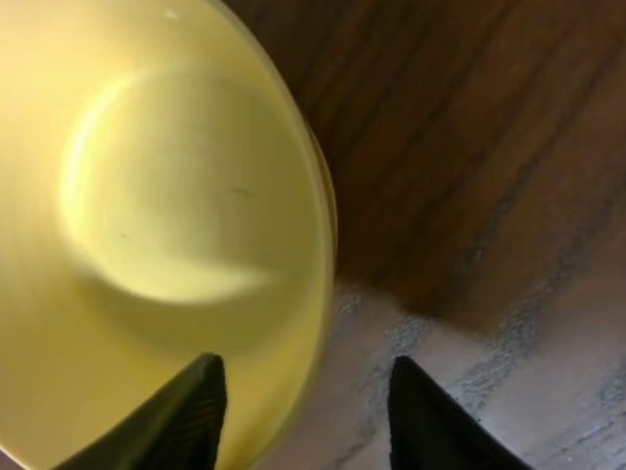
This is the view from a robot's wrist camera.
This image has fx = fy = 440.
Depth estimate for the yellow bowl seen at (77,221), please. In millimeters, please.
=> 139
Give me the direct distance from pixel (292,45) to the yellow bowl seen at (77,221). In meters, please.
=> 0.088
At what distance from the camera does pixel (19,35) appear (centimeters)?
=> 10.2
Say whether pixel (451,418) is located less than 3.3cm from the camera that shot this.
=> no
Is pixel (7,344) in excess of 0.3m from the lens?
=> no
